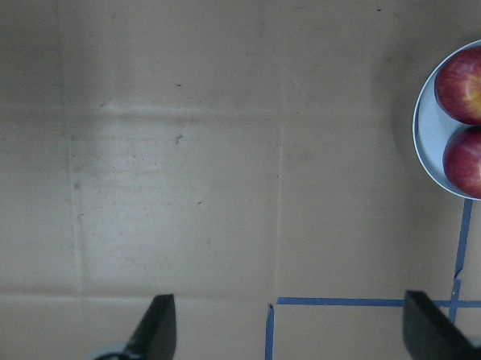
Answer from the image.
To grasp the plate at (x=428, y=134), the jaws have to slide right.
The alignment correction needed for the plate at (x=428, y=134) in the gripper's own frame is 0.182 m to the right and 0.067 m up.
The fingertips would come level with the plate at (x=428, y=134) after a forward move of 0.285 m.
